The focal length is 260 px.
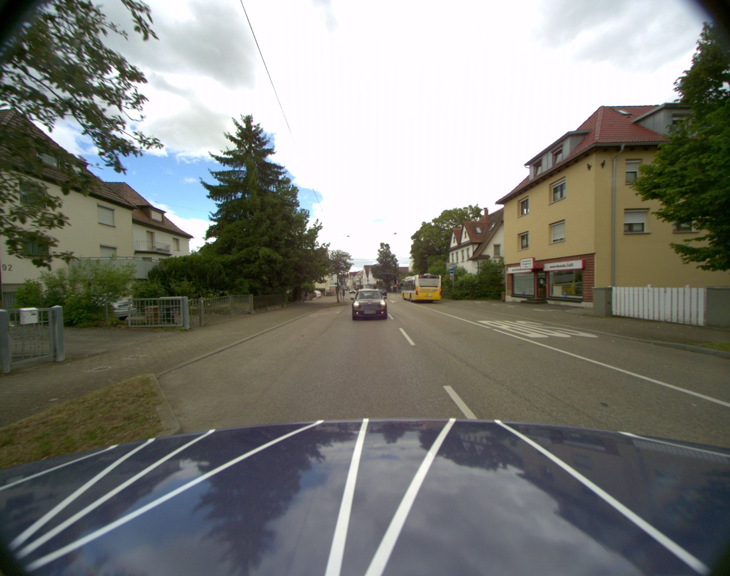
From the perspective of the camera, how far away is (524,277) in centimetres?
2159

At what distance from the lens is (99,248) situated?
56.3 feet

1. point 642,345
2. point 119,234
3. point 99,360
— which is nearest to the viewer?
point 99,360

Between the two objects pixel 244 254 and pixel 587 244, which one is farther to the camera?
pixel 244 254

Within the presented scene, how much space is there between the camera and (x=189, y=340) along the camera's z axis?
889cm

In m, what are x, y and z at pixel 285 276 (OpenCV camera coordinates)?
(-6.79, -1.17, 21.37)

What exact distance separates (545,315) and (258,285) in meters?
18.9

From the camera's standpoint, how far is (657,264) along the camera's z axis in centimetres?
1464

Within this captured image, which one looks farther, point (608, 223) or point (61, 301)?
point (608, 223)

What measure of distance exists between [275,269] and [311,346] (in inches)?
531

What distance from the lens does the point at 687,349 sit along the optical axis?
6.06m

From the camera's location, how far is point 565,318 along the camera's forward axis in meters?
11.8

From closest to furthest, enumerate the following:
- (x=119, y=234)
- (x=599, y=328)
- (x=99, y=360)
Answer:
1. (x=99, y=360)
2. (x=599, y=328)
3. (x=119, y=234)

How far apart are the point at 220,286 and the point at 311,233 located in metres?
9.05

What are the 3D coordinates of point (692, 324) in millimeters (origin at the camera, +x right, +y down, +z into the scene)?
(10688, 1087, 8389)

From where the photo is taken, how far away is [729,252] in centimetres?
721

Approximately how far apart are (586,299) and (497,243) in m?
15.0

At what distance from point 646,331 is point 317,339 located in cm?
1077

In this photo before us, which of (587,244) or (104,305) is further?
(587,244)

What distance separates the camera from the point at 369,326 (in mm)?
10786

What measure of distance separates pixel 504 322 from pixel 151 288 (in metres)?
19.9

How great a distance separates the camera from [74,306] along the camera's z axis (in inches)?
381

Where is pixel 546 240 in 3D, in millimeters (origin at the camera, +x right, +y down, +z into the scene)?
(12938, -3607, 18421)
